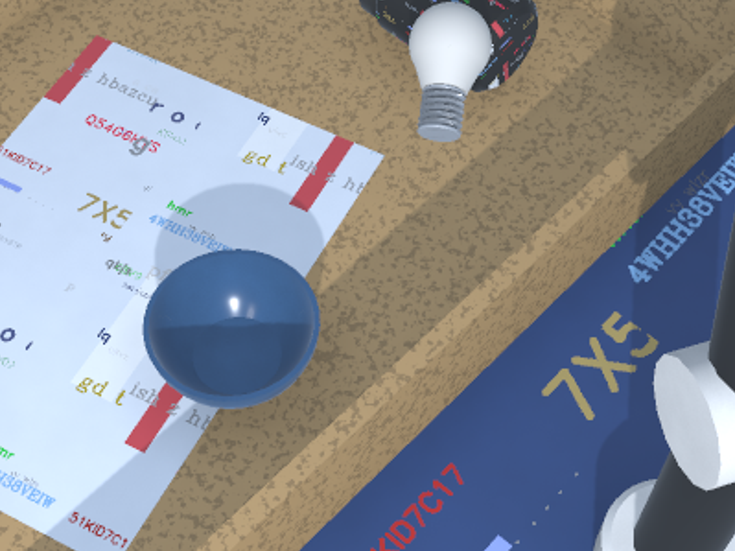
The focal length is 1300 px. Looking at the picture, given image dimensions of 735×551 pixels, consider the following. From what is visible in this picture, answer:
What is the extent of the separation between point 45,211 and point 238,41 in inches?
6.78

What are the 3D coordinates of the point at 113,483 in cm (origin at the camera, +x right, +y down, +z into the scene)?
(-13.2, 10.8, 67.7)

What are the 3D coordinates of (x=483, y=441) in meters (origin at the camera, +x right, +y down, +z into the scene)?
(0.062, 0.089, 0.694)

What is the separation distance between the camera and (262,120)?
809 millimetres

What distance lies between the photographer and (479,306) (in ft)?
2.138

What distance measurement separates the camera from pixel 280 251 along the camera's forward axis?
0.756m

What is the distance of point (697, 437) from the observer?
0.489 metres

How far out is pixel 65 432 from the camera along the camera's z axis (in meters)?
0.693

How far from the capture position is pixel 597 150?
797mm

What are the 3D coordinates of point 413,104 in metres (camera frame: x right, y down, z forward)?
(0.029, -0.108, 0.817)

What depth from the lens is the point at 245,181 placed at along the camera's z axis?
2.570 ft

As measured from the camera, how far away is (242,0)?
34.02 inches

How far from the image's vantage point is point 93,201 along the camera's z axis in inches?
30.50
